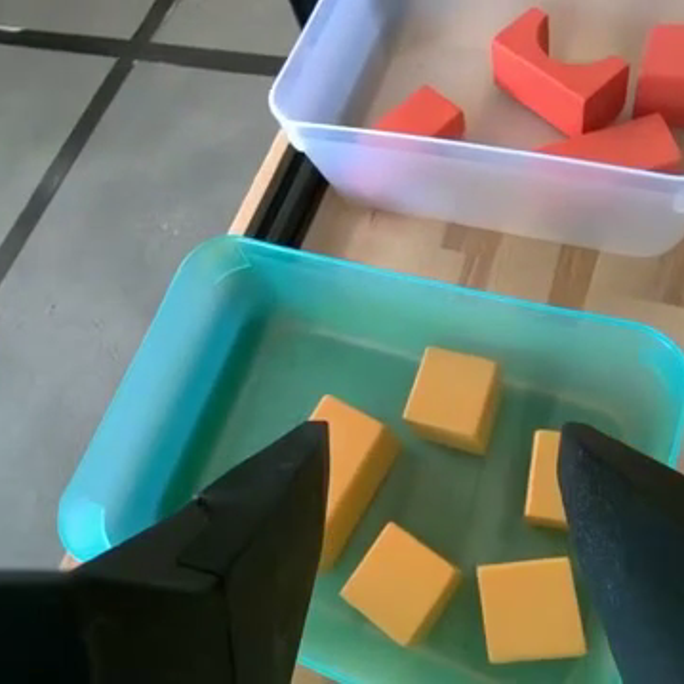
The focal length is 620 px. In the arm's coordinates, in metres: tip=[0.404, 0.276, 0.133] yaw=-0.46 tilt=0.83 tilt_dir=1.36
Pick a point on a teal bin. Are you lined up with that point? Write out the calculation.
Teal bin: pixel (195, 406)
Going straight down, the gripper lands at: (521, 552)
Gap right in the picture ≈ -0.129 m
Gap up in the picture ≈ 0.059 m
Picture right, in the arm's axes = (cos(yaw), sin(yaw)) = (cos(-0.46), sin(-0.46)) = (0.896, -0.444)
Picture up, in the arm's axes = (-sin(yaw), cos(yaw)) = (0.444, 0.896)
Move = gap right × picture right + gap up × picture up = -0.129 × (0.896, -0.444) + 0.059 × (0.444, 0.896) = (-0.089, 0.110) m
Goal = tip + move = (0.404, 0.276) + (-0.089, 0.110) = (0.315, 0.386) m
Length of the move = √((-0.089)² + 0.110²) = 0.141 m
Lined up (within 0.02 m)? 0.141 ≥ 0.02, so no
